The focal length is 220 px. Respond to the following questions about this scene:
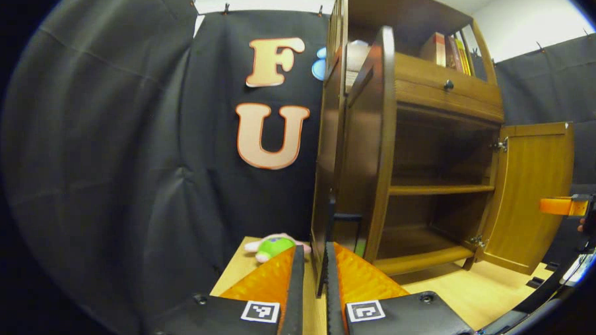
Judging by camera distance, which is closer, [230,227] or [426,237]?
[426,237]

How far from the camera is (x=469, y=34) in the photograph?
89.1cm

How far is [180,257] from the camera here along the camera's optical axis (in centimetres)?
82.0

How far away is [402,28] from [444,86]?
24.13 inches

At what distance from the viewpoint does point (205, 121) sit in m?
0.953

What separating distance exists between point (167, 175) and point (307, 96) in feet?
2.526

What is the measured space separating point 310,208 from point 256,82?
30.06 inches

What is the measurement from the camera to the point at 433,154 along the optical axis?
32.59 inches

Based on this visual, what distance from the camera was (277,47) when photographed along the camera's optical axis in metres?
0.933

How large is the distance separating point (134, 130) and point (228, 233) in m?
0.758

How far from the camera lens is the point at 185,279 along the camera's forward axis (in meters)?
0.807

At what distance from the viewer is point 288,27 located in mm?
931

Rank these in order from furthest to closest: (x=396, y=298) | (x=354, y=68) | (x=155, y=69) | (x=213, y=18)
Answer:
(x=213, y=18)
(x=155, y=69)
(x=354, y=68)
(x=396, y=298)

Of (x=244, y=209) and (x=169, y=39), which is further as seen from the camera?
(x=244, y=209)

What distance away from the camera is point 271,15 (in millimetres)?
927

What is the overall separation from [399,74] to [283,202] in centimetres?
82.9

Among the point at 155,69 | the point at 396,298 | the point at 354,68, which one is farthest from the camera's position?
the point at 155,69

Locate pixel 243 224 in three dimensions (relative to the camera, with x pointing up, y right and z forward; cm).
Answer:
(-35.4, -29.8, 108.4)

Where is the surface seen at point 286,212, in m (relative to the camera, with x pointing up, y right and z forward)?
(-0.262, -0.059, 1.052)

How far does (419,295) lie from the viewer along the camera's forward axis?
0.217 ft

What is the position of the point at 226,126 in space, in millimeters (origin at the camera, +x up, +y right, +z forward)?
(223, -358, 991)

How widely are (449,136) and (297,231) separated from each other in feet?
3.040
